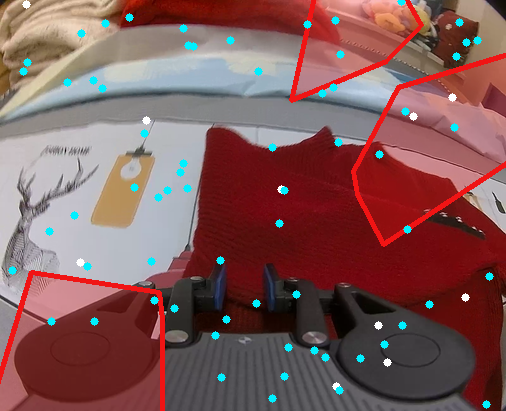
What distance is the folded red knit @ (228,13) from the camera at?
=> about 39.3 centimeters
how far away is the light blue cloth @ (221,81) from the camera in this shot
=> about 40.8 centimeters
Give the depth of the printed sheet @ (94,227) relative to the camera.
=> about 23.1 centimeters
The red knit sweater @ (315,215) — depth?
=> about 21.8 centimeters
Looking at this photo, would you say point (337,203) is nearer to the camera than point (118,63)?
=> yes
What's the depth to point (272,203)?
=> about 22.1 centimeters
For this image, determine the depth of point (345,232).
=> about 21.2 centimeters
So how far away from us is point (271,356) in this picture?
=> about 5.3 centimeters
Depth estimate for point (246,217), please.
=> about 20.2 centimeters
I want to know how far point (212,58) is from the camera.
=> about 45.6 centimeters
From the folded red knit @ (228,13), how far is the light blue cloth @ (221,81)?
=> about 19.9 centimeters
